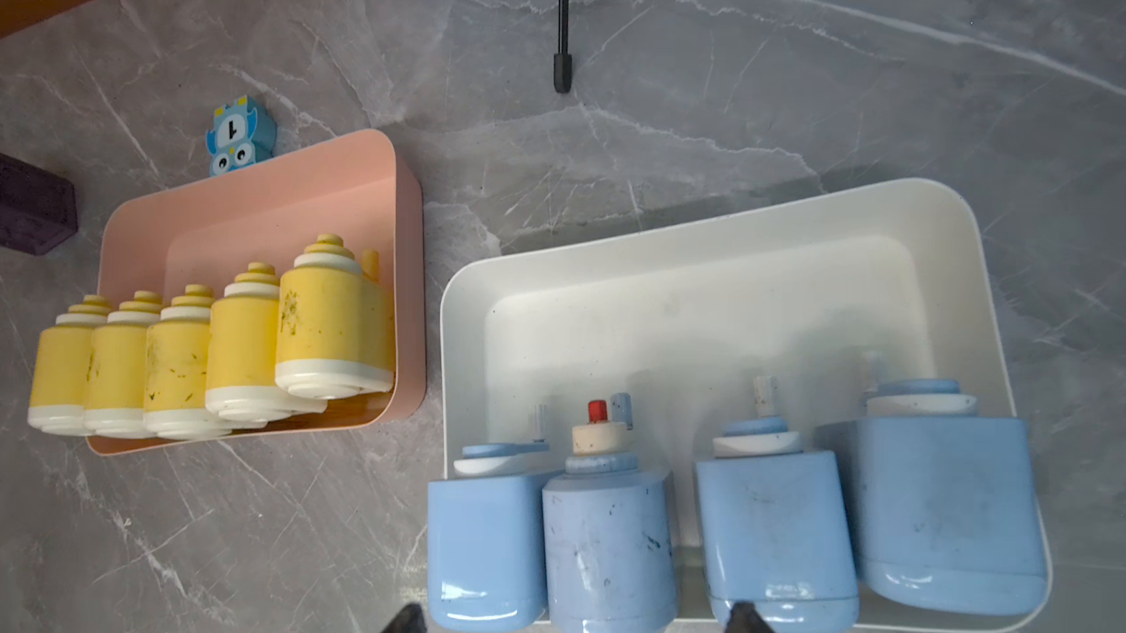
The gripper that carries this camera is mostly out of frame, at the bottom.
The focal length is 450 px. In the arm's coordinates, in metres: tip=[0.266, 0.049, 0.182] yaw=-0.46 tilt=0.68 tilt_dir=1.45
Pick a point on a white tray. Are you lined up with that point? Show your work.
White tray: at (663, 313)
Going straight down, the gripper lands at: (635, 549)
Error right in the picture ≈ 0.007 m
Error up in the picture ≈ 0.113 m
Picture right, in the arm's axes = (cos(yaw), sin(yaw)) = (cos(-0.46), sin(-0.46)) = (0.896, -0.444)
Picture up, in the arm's axes = (-sin(yaw), cos(yaw)) = (0.444, 0.896)
Move = error right × picture right + error up × picture up = 0.007 × (0.896, -0.444) + 0.113 × (0.444, 0.896) = (0.056, 0.098) m
Target = tip + move = (0.266, 0.049) + (0.056, 0.098) = (0.322, 0.147) m
Distance to move = √(0.056² + 0.098²) = 0.113 m
Lined up (within 0.02 m)? 0.113 ≥ 0.02, so no
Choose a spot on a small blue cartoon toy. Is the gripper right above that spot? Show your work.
Small blue cartoon toy: at (241, 136)
Going straight down, the gripper lands at: (635, 549)
Error right in the picture ≈ -0.325 m
Error up in the picture ≈ 0.267 m
Picture right, in the arm's axes = (cos(yaw), sin(yaw)) = (cos(-0.46), sin(-0.46)) = (0.896, -0.444)
Picture up, in the arm's axes = (-sin(yaw), cos(yaw)) = (0.444, 0.896)
Move = error right × picture right + error up × picture up = -0.325 × (0.896, -0.444) + 0.267 × (0.444, 0.896) = (-0.173, 0.384) m
Target = tip + move = (0.266, 0.049) + (-0.173, 0.384) = (0.093, 0.433) m
Distance to move = √((-0.173)² + 0.384²) = 0.421 m
Lined up (within 0.02 m)? 0.421 ≥ 0.02, so no
